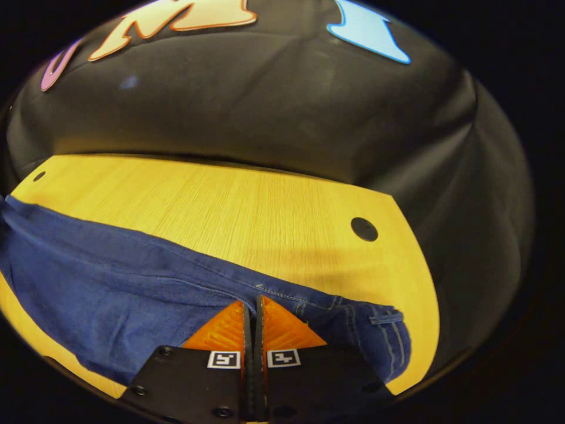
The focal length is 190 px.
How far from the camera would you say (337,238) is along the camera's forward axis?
0.285m

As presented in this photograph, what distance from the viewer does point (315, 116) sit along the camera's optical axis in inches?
11.16

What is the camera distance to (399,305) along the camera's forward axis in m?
0.207

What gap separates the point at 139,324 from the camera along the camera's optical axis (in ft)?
0.362

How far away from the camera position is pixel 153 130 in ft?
0.861

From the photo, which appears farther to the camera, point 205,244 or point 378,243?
point 378,243

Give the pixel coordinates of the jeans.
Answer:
(112,294)

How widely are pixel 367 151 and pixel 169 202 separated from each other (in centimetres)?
38.2

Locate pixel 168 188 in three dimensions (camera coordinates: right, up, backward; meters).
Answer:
(-0.193, 0.048, -0.282)

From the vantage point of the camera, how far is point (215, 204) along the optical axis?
27.8 cm

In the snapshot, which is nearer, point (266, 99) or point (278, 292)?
point (278, 292)

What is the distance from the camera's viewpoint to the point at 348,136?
0.317 metres

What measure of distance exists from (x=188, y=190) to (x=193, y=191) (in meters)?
0.011

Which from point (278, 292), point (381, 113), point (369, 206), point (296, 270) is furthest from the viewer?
point (369, 206)

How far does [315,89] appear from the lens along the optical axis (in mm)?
243

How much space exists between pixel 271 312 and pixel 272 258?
4.42 inches

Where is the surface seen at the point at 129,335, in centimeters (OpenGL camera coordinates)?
(-13.9, -13.5, -9.6)

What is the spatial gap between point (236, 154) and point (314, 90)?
19.6cm
